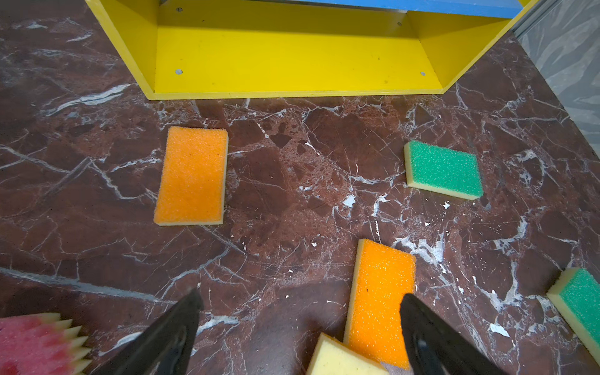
Find the left/right offset of the orange rectangular sponge near column 190, row 203 relative to the tips of the gripper.
Answer: Best guess: 12.2 centimeters left.
Suppose you drive the end effector forward by 6 centimeters. Would you still come up short of the orange rectangular sponge near column 190, row 203? Return a boolean.
Answer: true
